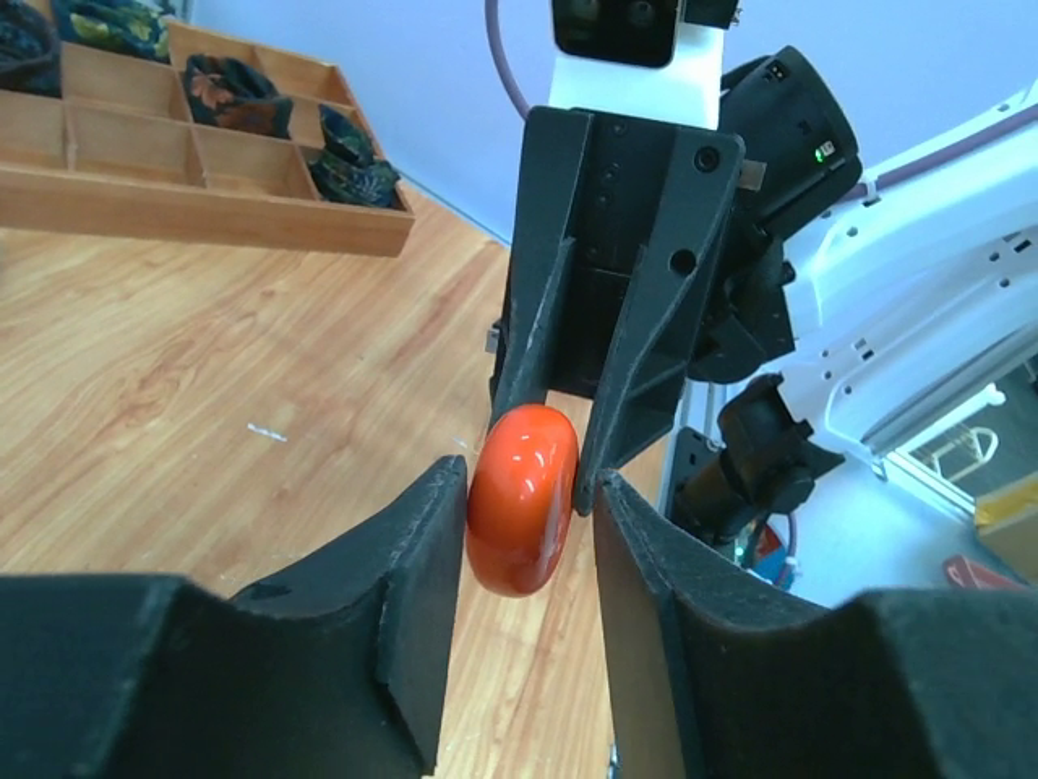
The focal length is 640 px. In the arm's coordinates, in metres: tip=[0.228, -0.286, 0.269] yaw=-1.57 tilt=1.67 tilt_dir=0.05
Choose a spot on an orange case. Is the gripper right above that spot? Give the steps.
Orange case: at (523, 499)
Spot straight below the gripper: (302, 766)
Offset right in the picture ~ -0.001 m
Offset up in the picture ~ -0.009 m (measured in the arm's xy plane; from this camera angle, the point appears above the landing spot)
Picture right, in the arm's axes = (cos(yaw), sin(yaw)) = (cos(-1.57), sin(-1.57)) = (0.001, -1.000)
Picture up, in the arm's axes = (-sin(yaw), cos(yaw)) = (1.000, 0.001)
Move = offset right * picture right + offset up * picture up = -0.001 * (0.001, -1.000) + (-0.009) * (1.000, 0.001) = (-0.009, 0.001) m
Target = tip + move = (0.228, -0.286) + (-0.009, 0.001) = (0.219, -0.285) m
Length of the move = sqrt((-0.009)**2 + 0.001**2) = 0.009 m
Lined up (within 0.02 m)? 0.009 < 0.02, so yes
